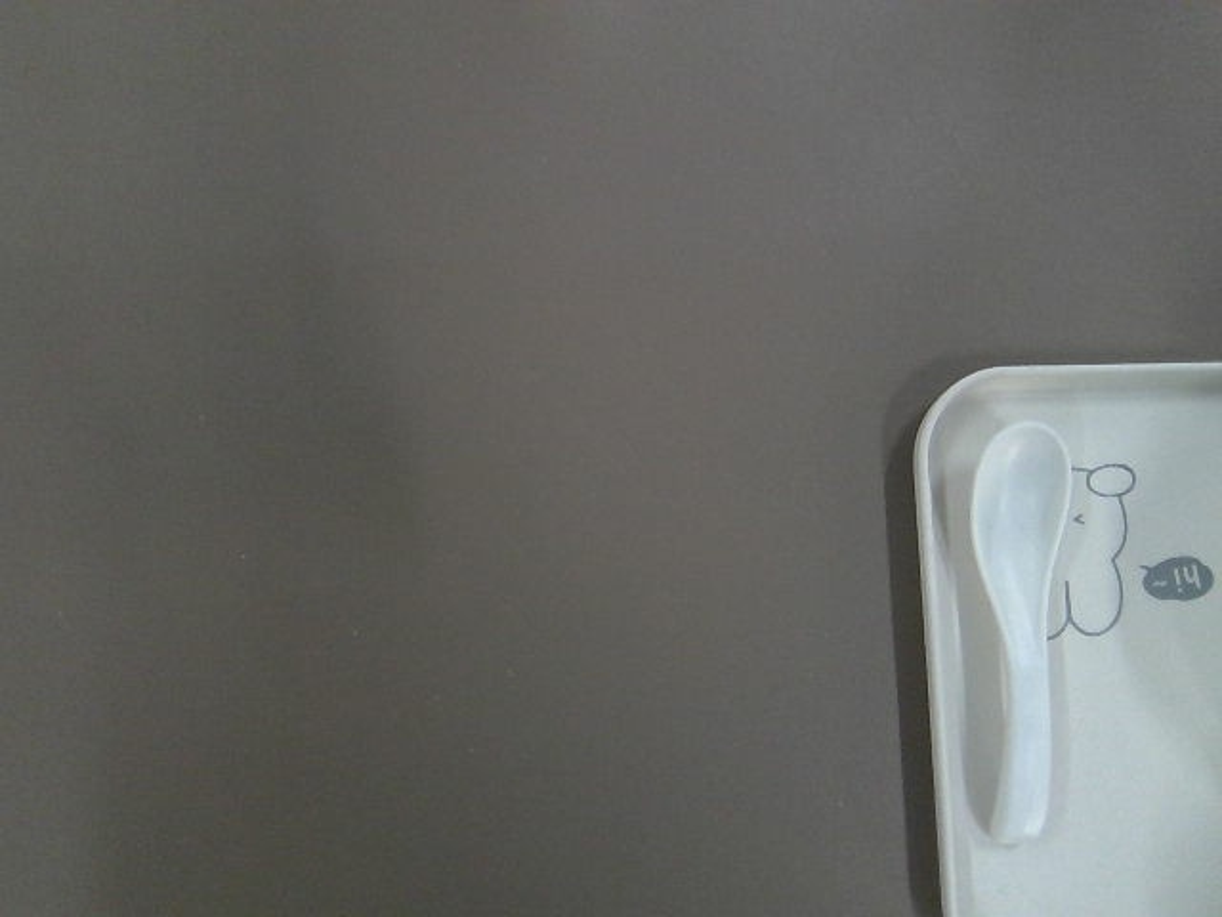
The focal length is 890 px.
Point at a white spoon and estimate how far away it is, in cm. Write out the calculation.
Location: (1024, 476)
Edges: (996, 839), (1026, 423)
Size in pixels = sqrt((1026 - 996)^2 + (839 - 423)^2) = 417 px
Real size: about 14.4 cm
Distance = focal length * real size / size in pixels = 890 * 14.4 / 417 = 30.7 cm
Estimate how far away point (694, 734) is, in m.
0.31
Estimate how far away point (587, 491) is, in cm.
31.2
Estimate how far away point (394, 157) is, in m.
0.31
